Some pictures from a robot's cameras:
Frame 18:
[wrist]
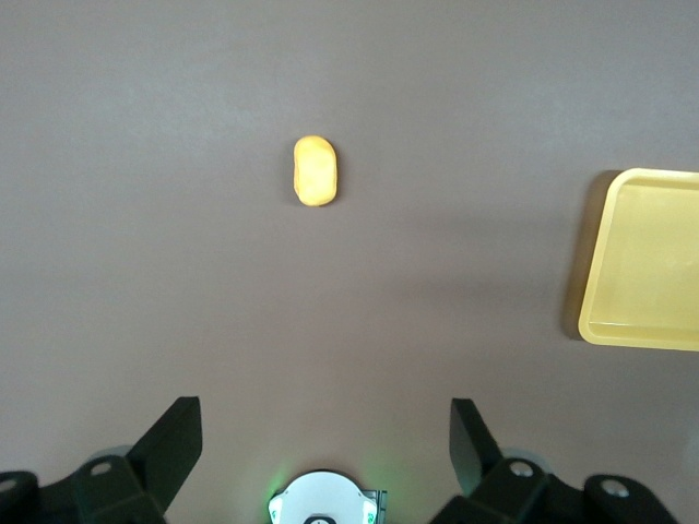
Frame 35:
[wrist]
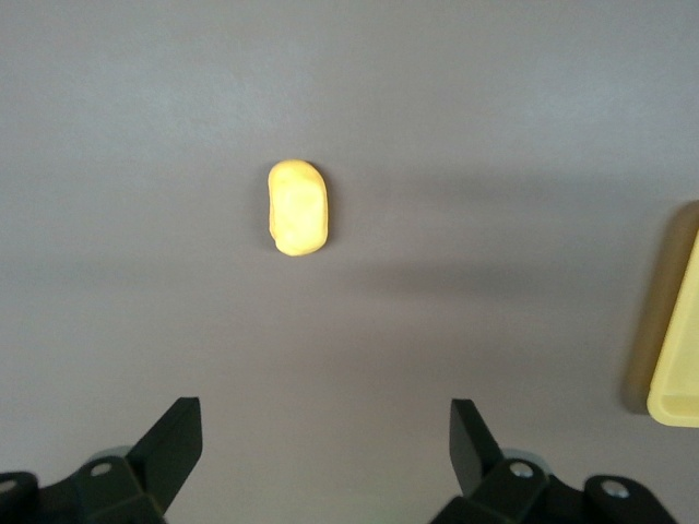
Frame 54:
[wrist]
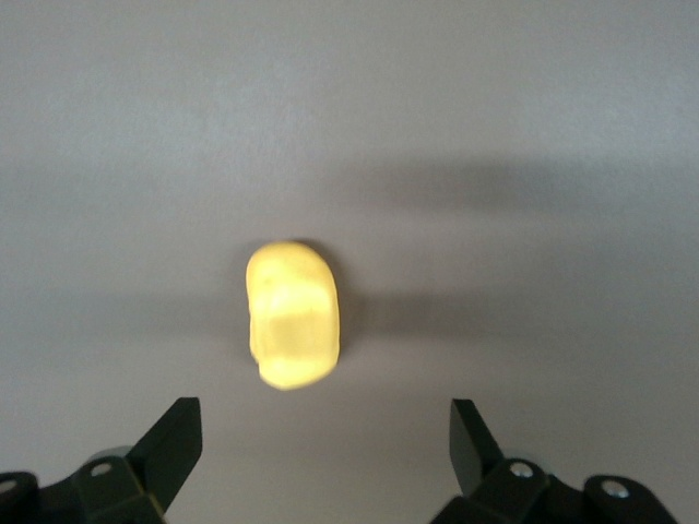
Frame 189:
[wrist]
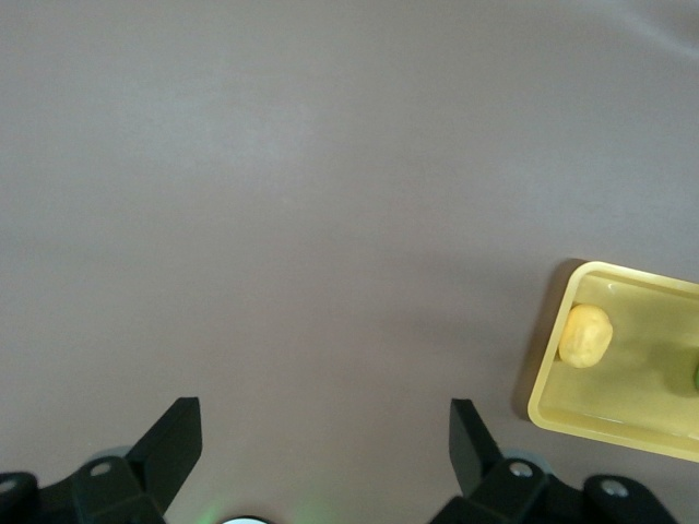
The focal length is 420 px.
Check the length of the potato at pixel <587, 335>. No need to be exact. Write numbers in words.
four inches
